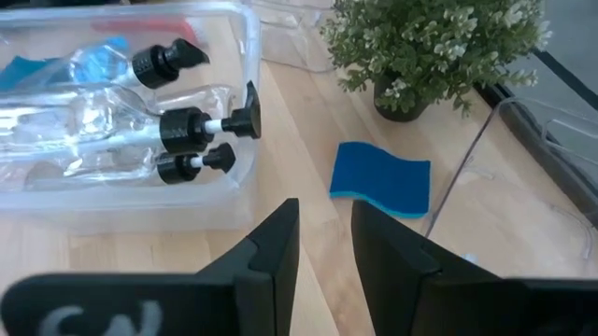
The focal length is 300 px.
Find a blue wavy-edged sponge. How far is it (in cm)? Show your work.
Location: (380, 178)
Edges: (335, 166), (429, 193)
Size in the image = √((429 − 335)² + (193 − 166)²) = 98 px
Real size ≈ 10.7 cm
Distance from the camera = focal length × real size ÷ size in the image = 300 × 10.7 ÷ 98 = 32.8 cm
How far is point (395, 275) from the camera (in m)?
0.073
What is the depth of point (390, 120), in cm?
38.5
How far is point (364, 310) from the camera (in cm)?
28.5
